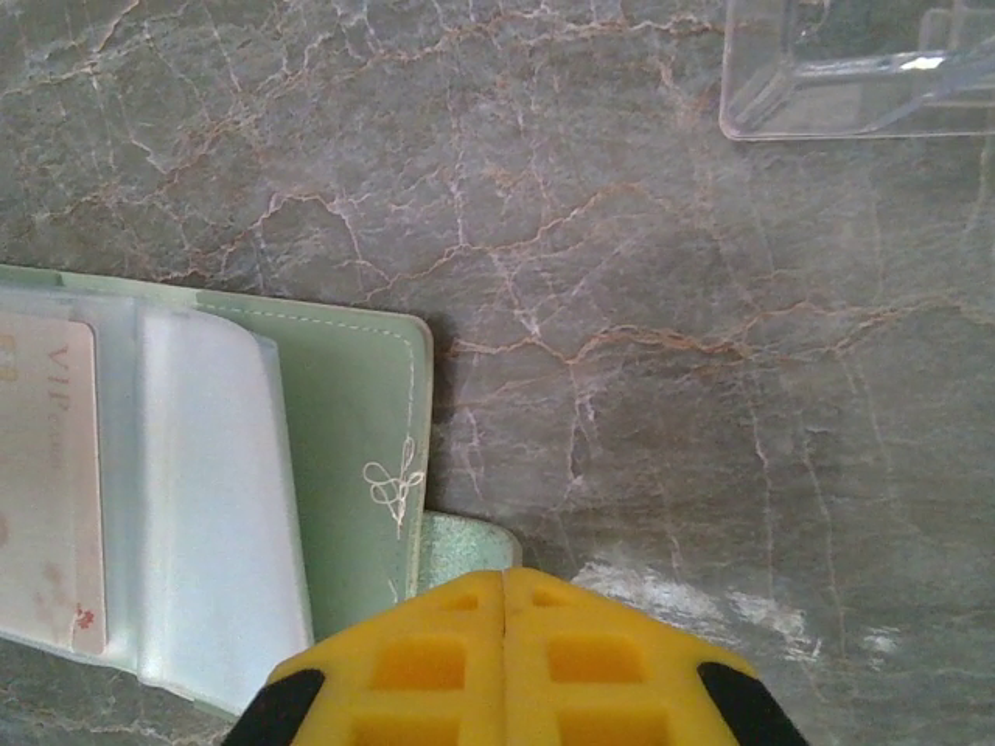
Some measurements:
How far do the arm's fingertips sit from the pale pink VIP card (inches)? 5.0 inches.
